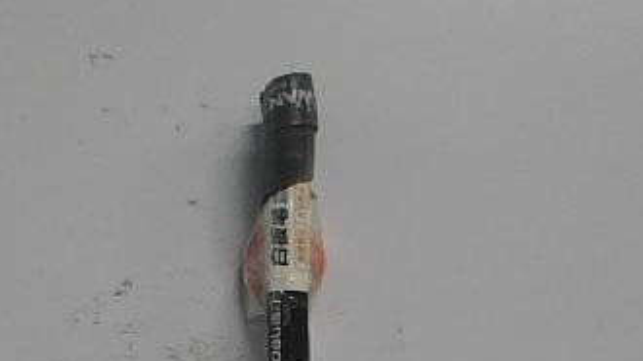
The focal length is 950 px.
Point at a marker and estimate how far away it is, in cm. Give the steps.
Location: (285, 260)
Edges: (248, 244), (322, 244)
Size in the image = 322 − 248 = 74 px
True size ≈ 2.6 cm
Depth = focal length × true size ÷ size in the image = 950 × 2.6 ÷ 74 = 33.4 cm
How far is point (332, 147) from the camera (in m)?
0.364
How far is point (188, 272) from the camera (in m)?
0.353
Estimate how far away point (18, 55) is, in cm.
37.1
